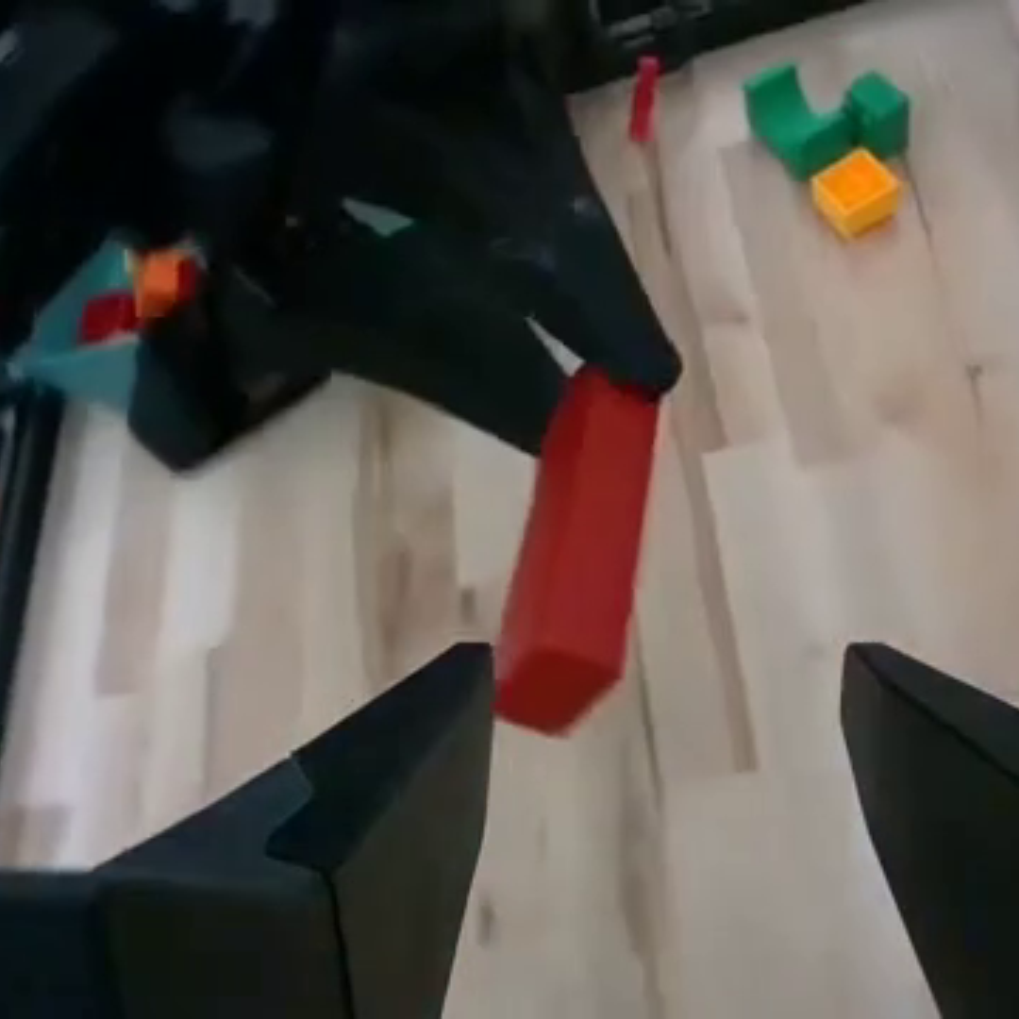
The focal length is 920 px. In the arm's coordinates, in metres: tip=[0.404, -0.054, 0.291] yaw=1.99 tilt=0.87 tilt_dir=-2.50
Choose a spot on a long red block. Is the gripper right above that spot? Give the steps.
Long red block: pixel (564, 638)
Going straight down, the gripper lands at: (807, 908)
Offset right in the picture ~ -0.017 m
Offset up in the picture ~ 0.011 m
Picture right, in the arm's axes = (cos(yaw), sin(yaw)) = (cos(1.99), sin(1.99)) = (-0.407, 0.913)
Picture up, in the arm's axes = (-sin(yaw), cos(yaw)) = (-0.913, -0.407)
Move = offset right * picture right + offset up * picture up = -0.017 * (-0.407, 0.913) + 0.011 * (-0.913, -0.407) = (-0.003, -0.020) m
New position = tip + move = (0.404, -0.054) + (-0.003, -0.020) = (0.401, -0.074) m
Length of the move = sqrt((-0.003)**2 + (-0.020)**2) = 0.02022 m
Lined up (within 0.02 m)? 0.02022 >= 0.02, so no
